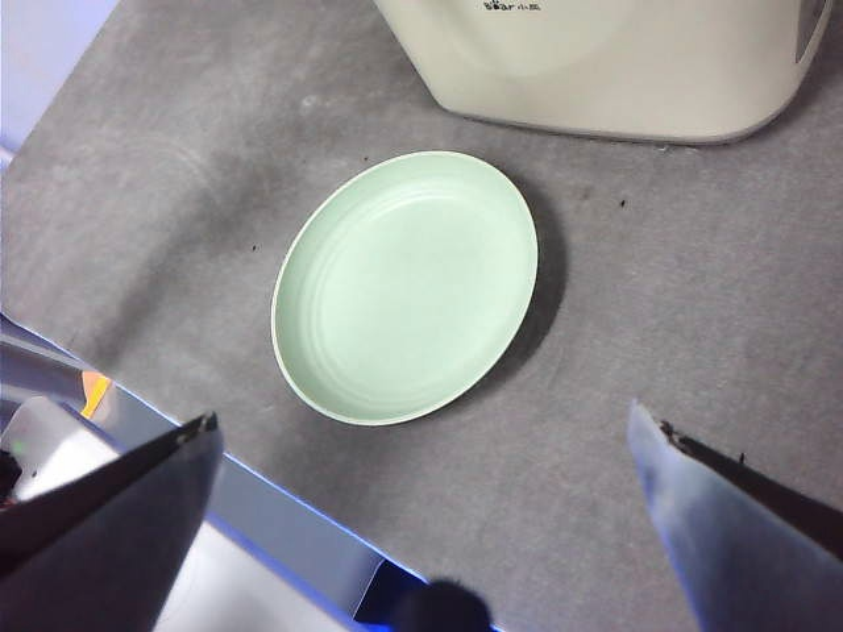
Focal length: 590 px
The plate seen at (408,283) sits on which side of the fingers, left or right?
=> left
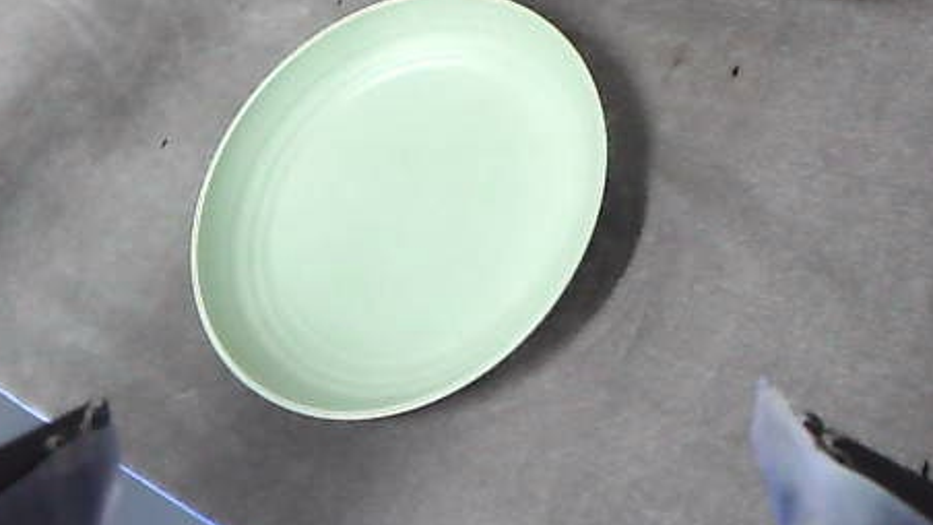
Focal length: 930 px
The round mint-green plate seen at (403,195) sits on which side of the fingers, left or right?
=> left
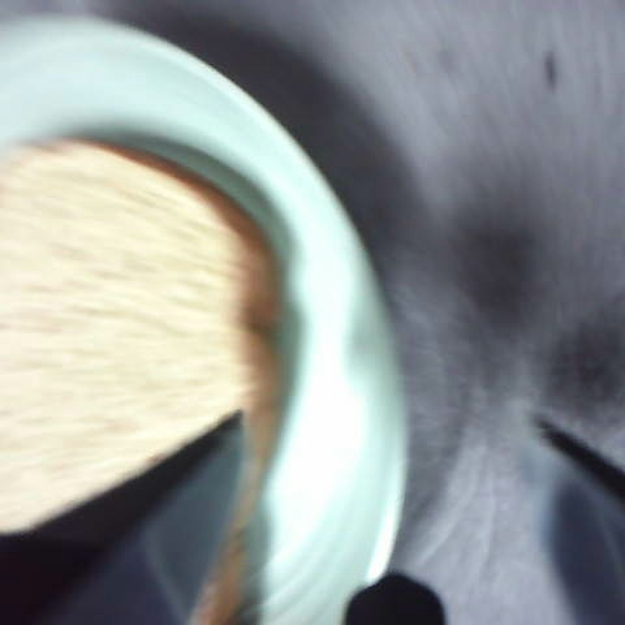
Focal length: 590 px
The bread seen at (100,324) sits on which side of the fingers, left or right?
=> left
